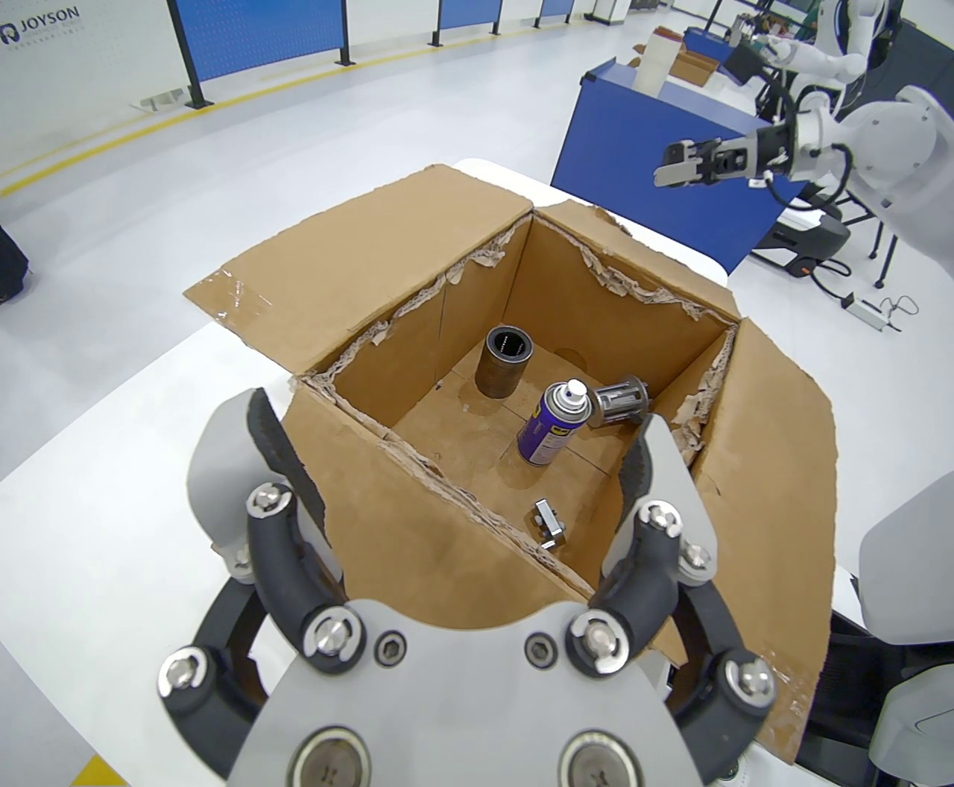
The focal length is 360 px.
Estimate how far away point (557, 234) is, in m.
0.364
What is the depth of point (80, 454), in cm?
31.6
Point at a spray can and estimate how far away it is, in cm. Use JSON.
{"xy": [551, 423], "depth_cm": 31.4}
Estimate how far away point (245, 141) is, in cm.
201.9
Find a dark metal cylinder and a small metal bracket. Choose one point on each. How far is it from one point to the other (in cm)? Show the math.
Dark metal cylinder: pixel (507, 361), depth ≈ 35.8 cm
Small metal bracket: pixel (549, 521), depth ≈ 32.5 cm
Difference across the image ≈ 15.4 cm
Depth difference = 35.8 - 32.5 = 3.3 cm
Straight-line distance = √(difference across the image² + depth difference²) = √(15.4² + 3.3²) = 15.7 cm
